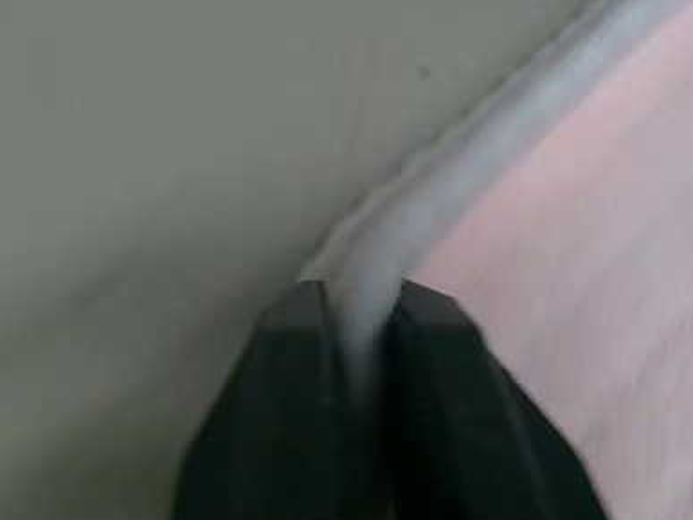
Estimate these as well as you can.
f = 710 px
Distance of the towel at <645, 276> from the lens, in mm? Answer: It's about 111 mm away.
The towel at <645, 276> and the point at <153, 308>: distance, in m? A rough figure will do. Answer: Roughly 0.08 m in a straight line.
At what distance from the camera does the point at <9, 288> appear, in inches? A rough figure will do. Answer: It's 5 in away.
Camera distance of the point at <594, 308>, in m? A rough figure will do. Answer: About 0.11 m from the camera.
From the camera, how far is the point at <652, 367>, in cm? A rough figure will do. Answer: Close to 11 cm.
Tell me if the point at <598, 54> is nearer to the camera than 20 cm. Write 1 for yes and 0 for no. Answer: 1
